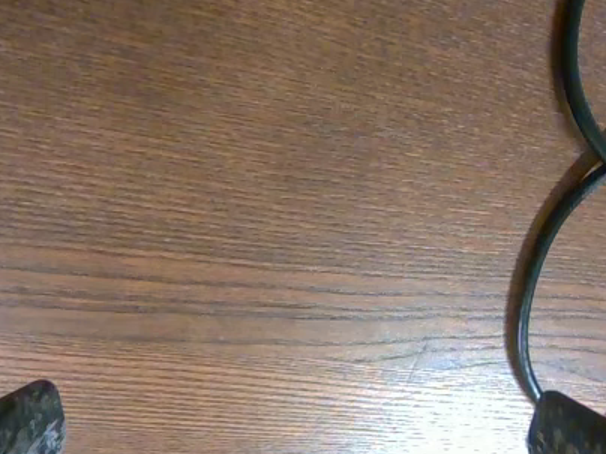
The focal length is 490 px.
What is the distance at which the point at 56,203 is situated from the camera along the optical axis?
0.504 feet

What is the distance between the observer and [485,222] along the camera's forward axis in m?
0.187

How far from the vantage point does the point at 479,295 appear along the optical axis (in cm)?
19.1

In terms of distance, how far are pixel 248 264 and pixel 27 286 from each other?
71mm

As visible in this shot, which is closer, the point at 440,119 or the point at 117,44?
the point at 117,44

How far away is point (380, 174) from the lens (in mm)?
175

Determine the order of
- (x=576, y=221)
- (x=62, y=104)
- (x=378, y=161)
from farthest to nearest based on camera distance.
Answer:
(x=576, y=221), (x=378, y=161), (x=62, y=104)

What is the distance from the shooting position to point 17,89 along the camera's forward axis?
0.483ft

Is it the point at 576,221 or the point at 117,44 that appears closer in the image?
the point at 117,44

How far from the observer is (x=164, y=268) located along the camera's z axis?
16.3 cm

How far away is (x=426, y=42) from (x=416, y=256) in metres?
0.077

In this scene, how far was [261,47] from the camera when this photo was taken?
0.527 ft

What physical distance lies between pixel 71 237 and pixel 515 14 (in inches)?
6.83

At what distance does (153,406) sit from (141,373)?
0.013 m

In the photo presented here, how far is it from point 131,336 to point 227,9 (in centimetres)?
11.2

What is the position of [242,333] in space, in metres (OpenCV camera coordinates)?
(-0.022, 0.038, 0.172)

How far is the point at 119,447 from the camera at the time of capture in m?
0.168

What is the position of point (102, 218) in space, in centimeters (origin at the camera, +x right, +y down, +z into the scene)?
(-6.5, -0.3, 15.8)

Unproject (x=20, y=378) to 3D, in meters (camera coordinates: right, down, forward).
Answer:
(-0.093, 0.050, 0.158)

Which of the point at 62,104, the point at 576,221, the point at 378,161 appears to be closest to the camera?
the point at 62,104

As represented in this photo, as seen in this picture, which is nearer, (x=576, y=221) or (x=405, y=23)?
(x=405, y=23)

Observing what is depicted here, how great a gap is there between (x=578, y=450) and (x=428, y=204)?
111 millimetres

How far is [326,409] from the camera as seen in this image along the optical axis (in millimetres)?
183
